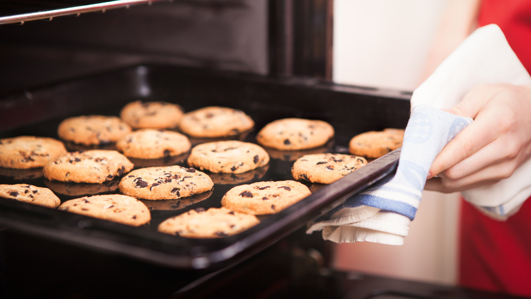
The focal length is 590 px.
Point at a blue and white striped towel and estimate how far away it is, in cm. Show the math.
Pixel: (401, 186)
Endpoints: (350, 240), (452, 114)
Apparent size = sqrt((452 - 350)^2 + (240 - 114)^2) = 162 px
Physical size ≈ 12.9 cm
Depth = focal length * physical size / apparent size = 590 * 12.9 / 162 = 47.0 cm
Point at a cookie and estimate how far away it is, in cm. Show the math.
Pixel: (207, 223)
Endpoints: (159, 227), (259, 220)
Apparent size = sqrt((259 - 159)^2 + (227 - 220)^2) = 100 px
Physical size ≈ 7.5 cm
Depth = focal length * physical size / apparent size = 590 * 7.5 / 100 = 44.2 cm
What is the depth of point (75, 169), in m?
0.567
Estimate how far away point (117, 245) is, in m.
0.365
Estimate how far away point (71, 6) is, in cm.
48.6
